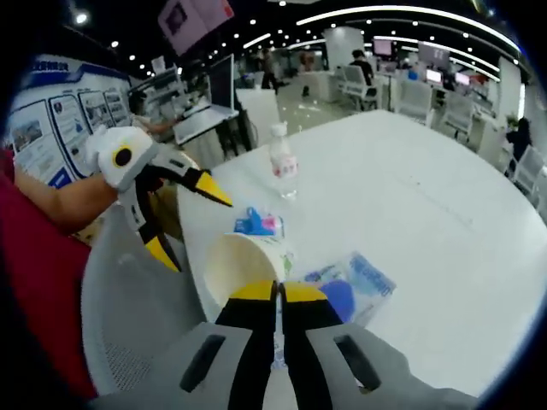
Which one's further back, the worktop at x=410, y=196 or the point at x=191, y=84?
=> the point at x=191, y=84
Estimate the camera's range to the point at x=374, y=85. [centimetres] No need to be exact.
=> 220 cm
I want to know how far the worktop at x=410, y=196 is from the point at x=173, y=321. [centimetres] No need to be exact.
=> 58 cm
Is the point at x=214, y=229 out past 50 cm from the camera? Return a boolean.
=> false
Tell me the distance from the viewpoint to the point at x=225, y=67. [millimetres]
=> 560 mm
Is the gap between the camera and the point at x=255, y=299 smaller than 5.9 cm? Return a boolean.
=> false
